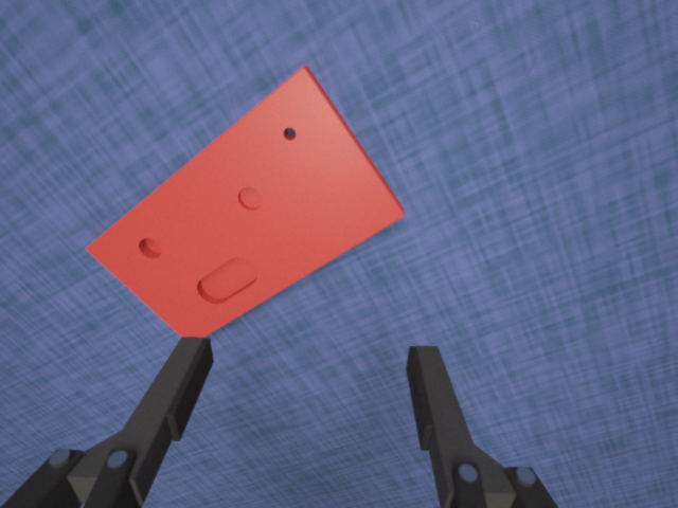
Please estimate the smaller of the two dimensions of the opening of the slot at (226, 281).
0.7 inches

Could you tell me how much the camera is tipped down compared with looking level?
62 degrees

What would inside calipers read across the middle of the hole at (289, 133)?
0.2 inches

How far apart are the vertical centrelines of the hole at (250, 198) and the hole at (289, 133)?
1.4 inches

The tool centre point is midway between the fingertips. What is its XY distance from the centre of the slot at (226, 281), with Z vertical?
2.0 inches

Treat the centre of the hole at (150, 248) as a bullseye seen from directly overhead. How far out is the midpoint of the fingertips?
3.5 inches

